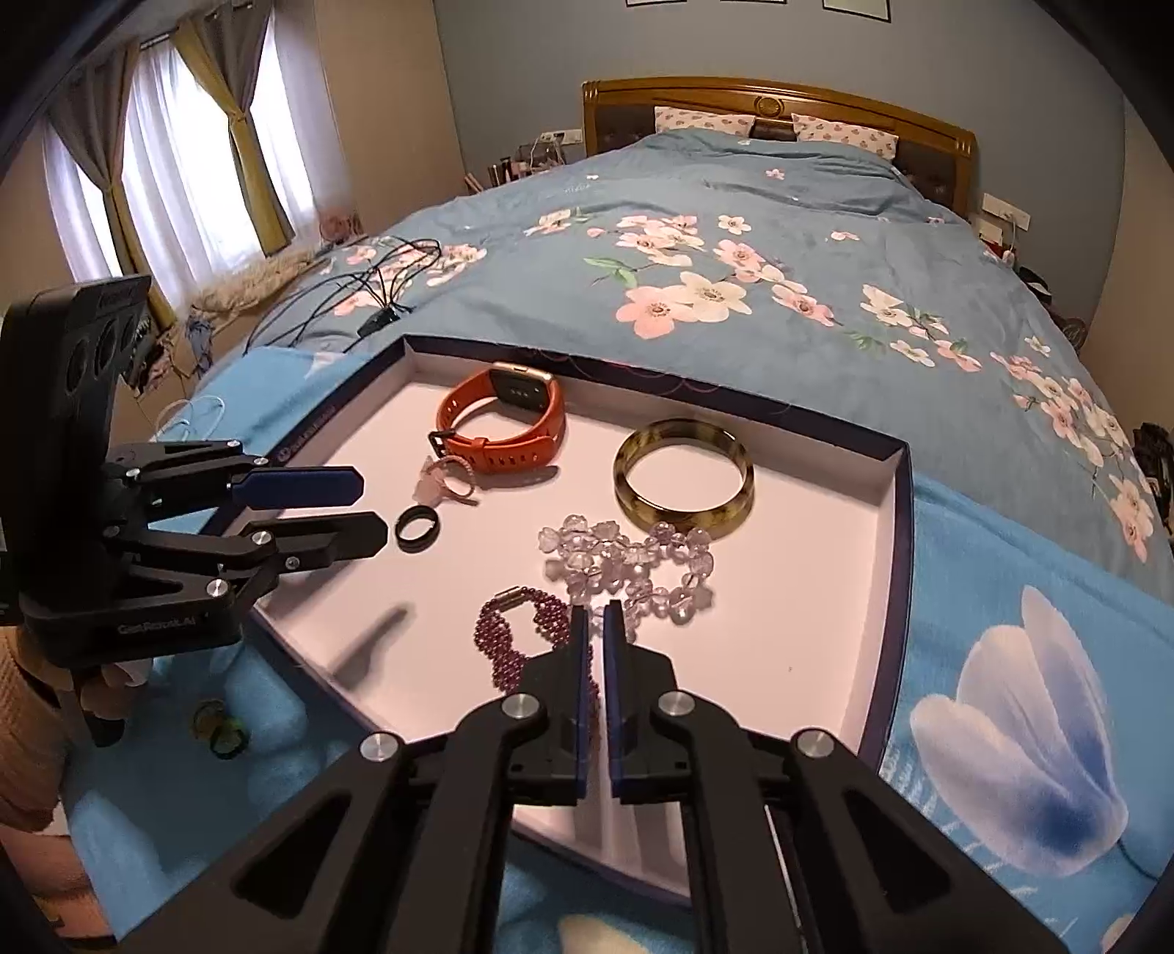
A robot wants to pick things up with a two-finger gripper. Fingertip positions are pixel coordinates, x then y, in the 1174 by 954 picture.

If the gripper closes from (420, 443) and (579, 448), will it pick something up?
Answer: Yes

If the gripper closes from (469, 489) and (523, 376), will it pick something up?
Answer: No

